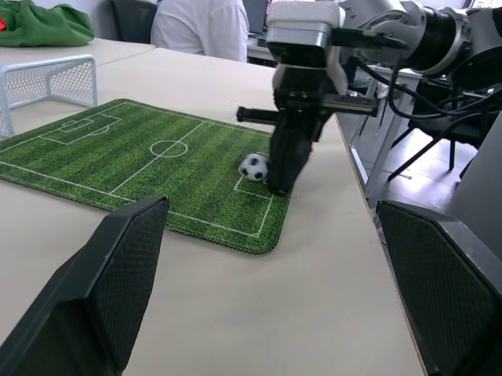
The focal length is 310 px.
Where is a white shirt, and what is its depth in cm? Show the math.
Position in the image: (199, 27)
Edge pixels: (151, 26), (248, 31)
Size in the image = √((248 - 151)² + (31 - 26)²) = 97 px
True size ≈ 30.4 cm
Distance from the camera = focal length × true size / size in the image = 310 × 30.4 / 97 = 97.2 cm
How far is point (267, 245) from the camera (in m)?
0.21
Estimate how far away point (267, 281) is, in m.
0.19
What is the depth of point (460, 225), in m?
0.07
